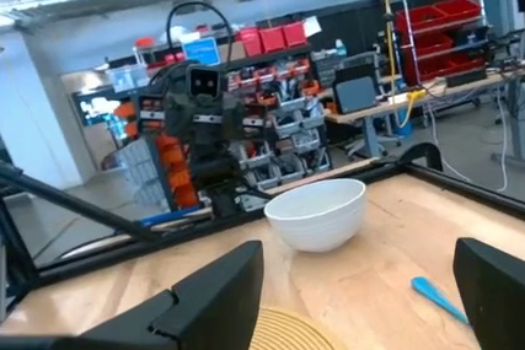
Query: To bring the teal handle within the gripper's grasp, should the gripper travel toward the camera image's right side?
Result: Yes
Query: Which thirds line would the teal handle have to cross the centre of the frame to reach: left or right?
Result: Left
